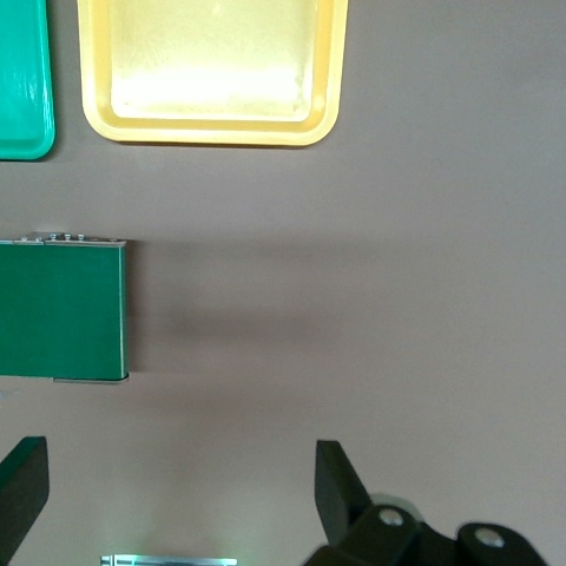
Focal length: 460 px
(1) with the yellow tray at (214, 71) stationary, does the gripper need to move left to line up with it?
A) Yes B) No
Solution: B
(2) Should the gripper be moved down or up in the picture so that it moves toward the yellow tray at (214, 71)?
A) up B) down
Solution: A
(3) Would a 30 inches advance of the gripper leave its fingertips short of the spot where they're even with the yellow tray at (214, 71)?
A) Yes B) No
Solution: B
